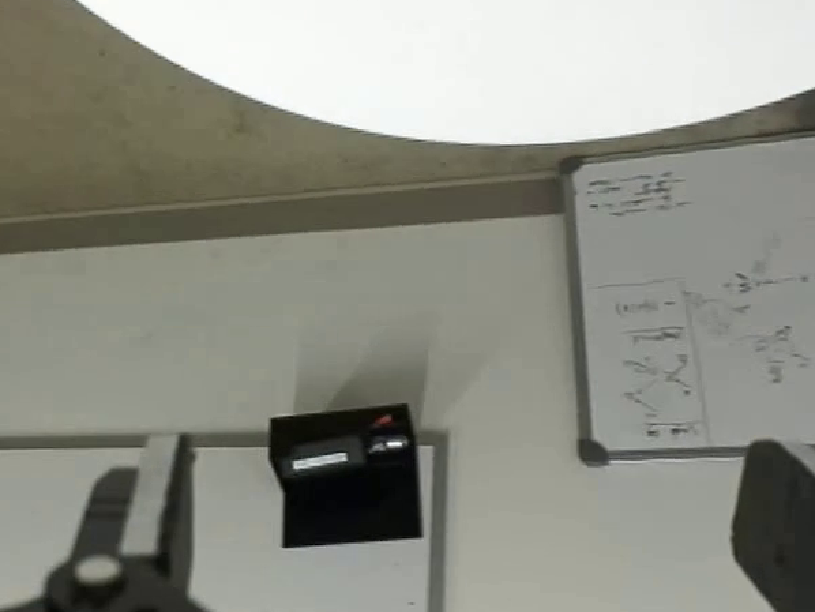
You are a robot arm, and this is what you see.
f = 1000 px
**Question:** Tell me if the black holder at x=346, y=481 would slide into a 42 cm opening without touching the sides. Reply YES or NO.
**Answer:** YES

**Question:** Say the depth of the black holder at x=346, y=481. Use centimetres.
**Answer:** 146

